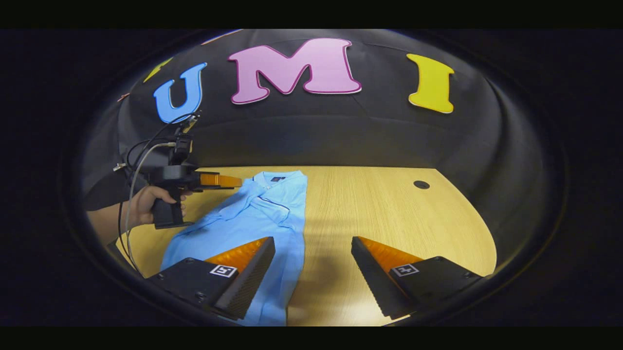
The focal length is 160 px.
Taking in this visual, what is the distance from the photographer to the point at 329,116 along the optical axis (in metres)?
0.45

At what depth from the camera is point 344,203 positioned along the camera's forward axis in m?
0.41

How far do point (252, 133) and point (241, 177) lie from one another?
0.20 metres

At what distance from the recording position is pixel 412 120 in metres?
0.42

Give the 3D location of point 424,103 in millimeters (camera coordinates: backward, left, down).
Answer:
(-360, -374, -286)

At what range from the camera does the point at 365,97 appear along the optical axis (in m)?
0.39

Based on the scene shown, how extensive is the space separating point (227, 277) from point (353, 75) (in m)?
0.51

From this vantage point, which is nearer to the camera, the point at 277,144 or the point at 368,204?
the point at 368,204

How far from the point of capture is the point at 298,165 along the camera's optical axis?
2.018 ft

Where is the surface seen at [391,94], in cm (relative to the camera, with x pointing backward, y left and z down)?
(-36.6, -24.4, -29.5)

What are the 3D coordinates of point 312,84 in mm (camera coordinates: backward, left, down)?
(-365, 1, -305)

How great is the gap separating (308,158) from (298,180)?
11.5 cm

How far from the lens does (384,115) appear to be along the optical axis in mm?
426

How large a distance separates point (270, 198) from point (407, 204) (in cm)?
39.5

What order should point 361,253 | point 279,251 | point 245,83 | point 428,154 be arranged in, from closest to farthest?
point 361,253 → point 279,251 → point 245,83 → point 428,154

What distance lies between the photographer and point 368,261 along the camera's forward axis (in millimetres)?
99

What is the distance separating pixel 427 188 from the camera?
0.44m

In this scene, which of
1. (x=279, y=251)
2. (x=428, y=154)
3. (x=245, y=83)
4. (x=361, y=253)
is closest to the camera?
(x=361, y=253)

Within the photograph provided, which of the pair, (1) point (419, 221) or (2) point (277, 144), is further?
(2) point (277, 144)

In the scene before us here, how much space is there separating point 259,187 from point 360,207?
31.5 centimetres

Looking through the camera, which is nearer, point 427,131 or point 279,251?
point 279,251

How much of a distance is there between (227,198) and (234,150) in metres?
0.26

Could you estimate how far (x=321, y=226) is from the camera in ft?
1.11
